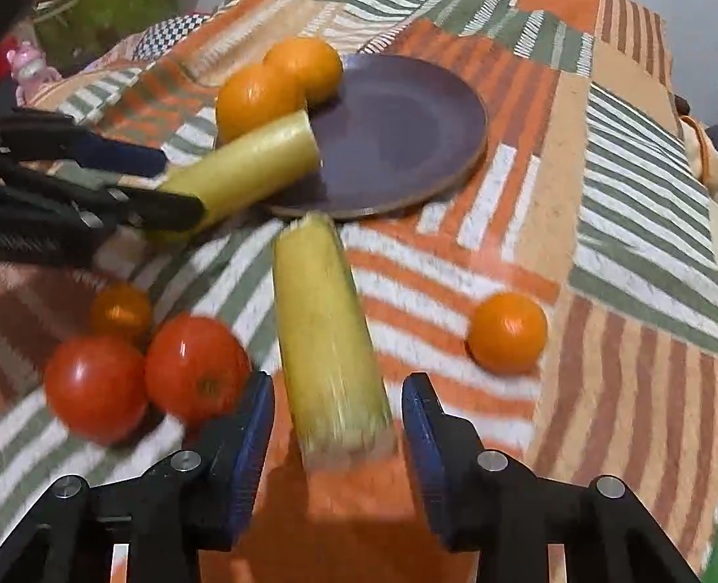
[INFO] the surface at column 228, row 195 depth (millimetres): 199
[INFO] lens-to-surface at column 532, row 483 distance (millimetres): 69
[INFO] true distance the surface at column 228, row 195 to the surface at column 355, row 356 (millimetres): 112
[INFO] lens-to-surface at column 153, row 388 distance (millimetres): 139
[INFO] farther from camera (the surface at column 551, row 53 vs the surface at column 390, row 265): surface at column 551, row 53
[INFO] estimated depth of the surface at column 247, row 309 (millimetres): 193
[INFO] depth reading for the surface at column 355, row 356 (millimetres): 147
